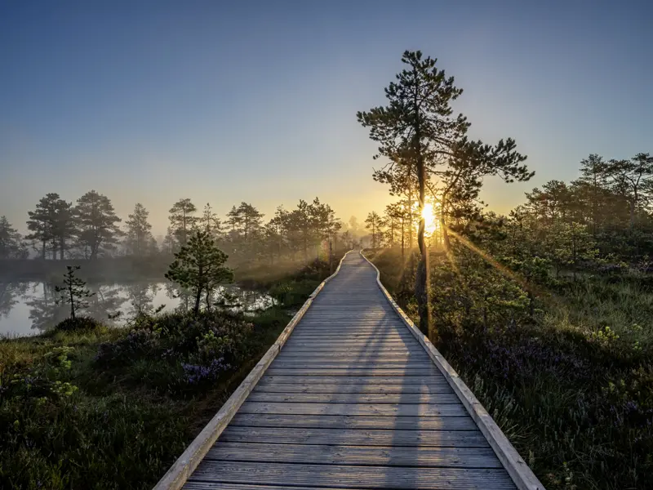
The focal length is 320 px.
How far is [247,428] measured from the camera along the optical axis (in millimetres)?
3654

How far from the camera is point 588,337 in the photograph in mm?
8188

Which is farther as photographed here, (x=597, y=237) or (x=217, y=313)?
(x=597, y=237)

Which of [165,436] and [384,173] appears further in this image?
[384,173]

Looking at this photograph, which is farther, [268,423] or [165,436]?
[165,436]

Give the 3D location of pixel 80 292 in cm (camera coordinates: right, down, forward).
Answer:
(-1023, 198, 1335)

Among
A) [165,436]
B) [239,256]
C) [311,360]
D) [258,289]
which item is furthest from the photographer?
[239,256]

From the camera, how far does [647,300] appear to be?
12.3 meters

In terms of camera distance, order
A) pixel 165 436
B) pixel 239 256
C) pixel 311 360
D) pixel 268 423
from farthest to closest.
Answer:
pixel 239 256 > pixel 311 360 > pixel 165 436 > pixel 268 423

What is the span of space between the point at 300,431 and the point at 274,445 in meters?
0.36

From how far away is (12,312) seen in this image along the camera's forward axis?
2528 centimetres

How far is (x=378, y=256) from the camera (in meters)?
42.4

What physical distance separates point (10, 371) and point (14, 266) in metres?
73.2

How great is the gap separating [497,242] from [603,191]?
40.9 m

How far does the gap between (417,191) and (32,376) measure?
14023mm

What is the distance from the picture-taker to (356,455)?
124 inches

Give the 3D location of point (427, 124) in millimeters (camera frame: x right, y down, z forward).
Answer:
(4093, -4888, 13047)

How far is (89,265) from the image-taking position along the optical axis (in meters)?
55.4

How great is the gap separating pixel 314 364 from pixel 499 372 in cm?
379

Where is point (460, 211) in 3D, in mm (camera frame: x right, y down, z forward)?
(5347, -1349, 12797)

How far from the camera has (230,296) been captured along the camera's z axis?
1081 cm

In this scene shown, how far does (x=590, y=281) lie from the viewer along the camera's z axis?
16.2 meters

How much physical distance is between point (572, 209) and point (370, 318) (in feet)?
150
